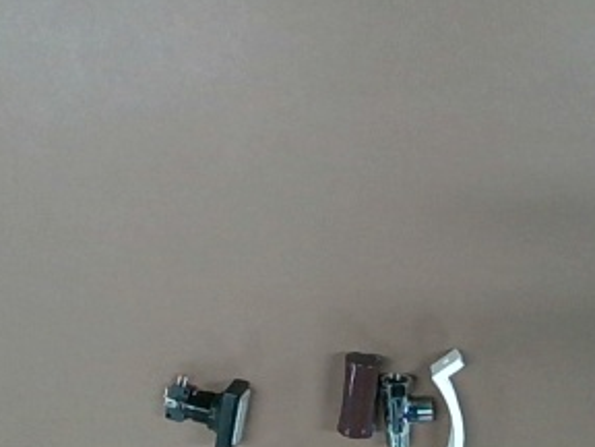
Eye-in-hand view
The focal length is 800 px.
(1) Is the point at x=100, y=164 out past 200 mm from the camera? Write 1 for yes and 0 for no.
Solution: 1
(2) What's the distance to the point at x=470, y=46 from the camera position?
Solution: Roughly 590 mm from the viewpoint.
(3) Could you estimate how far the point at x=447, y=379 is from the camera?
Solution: Depth: 614 mm.
